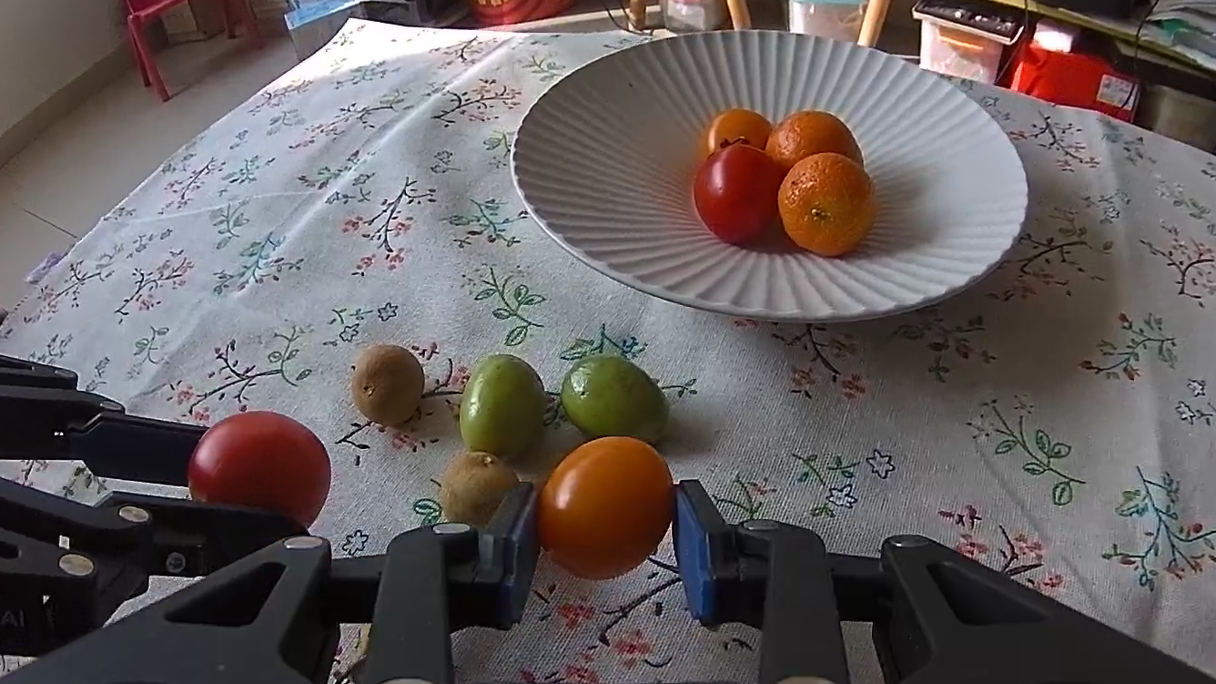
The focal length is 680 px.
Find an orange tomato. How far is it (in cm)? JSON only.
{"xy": [607, 504], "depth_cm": 13.7}
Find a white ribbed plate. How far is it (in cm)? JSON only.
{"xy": [607, 155], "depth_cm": 27.8}
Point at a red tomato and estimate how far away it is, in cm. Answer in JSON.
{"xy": [253, 459], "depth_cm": 14.9}
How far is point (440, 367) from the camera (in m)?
0.243
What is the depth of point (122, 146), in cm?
129.3
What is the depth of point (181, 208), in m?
0.359
